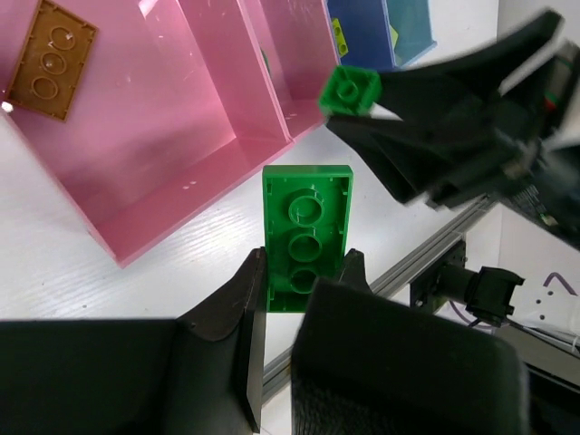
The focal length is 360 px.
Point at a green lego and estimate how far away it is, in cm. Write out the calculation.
Location: (306, 198)
Edges: (265, 239), (345, 239)
Apparent span = 345 - 265 = 80 px
True span: about 3.0 cm
Depth = focal length * true span / apparent span = 360 * 3.0 / 80 = 13.5 cm
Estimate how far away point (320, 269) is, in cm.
14.2
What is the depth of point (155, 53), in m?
0.259
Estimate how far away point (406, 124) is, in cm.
19.9
